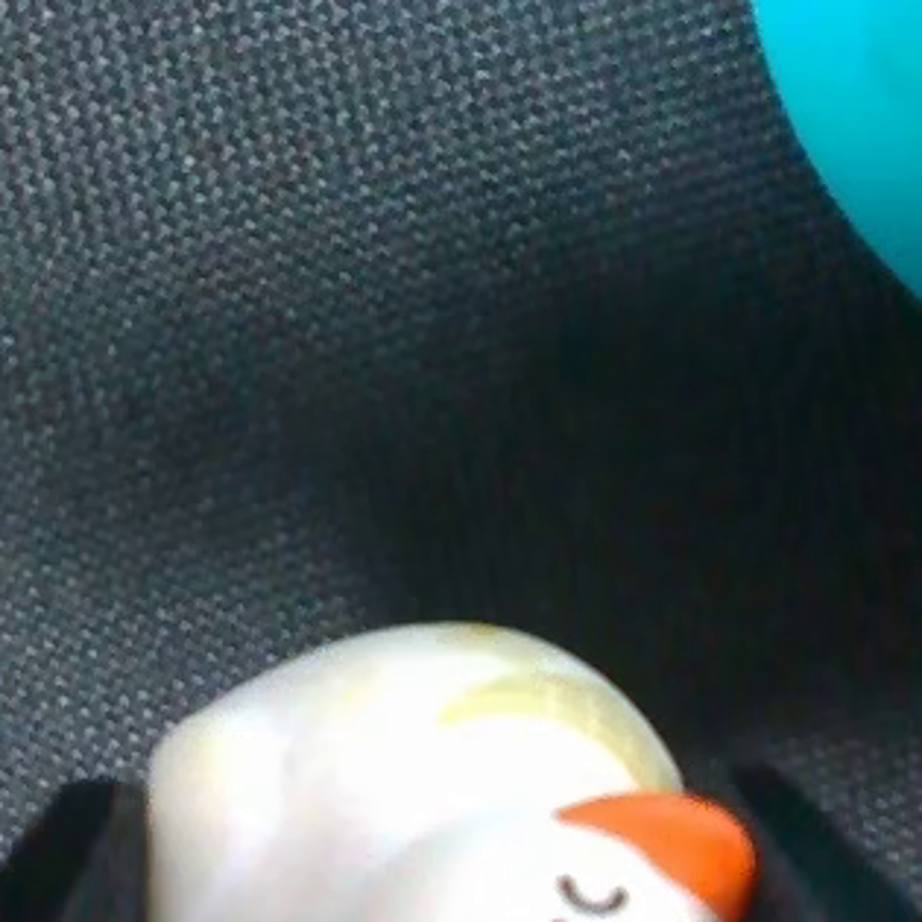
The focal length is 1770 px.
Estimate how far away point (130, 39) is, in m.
0.164
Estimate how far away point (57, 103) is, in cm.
16.4
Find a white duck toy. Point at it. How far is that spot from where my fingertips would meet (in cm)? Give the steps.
Where the fingertips would meet: pixel (408, 900), depth ≈ 12.4 cm
White duck toy: pixel (443, 902), depth ≈ 9.8 cm
Forward = object depth - fingertip depth = 9.8 - 12.4 = -2.6 cm
Right of the fingertips ≈ 0.1 cm
Down from the fingertips ≈ -0.6 cm
Distance = sqrt(forward^2 + right^2 + down^2) = sqrt((-2.6)^2 + 0.1^2 + (-0.6)^2) = 2.7 cm
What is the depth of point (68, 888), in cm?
10.2
